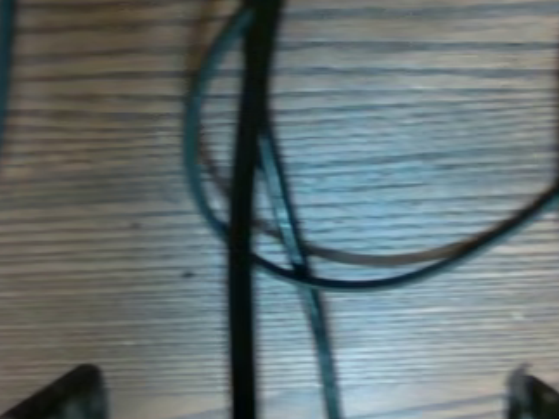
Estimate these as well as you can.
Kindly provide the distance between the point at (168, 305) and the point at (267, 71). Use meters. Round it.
roughly 0.08 meters
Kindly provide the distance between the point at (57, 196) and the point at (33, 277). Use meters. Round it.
roughly 0.03 meters
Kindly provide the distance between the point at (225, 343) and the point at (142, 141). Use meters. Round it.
roughly 0.07 meters
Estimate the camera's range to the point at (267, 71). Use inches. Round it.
roughly 5 inches
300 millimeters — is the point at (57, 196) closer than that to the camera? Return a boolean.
true
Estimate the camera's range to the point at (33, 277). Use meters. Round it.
roughly 0.17 meters
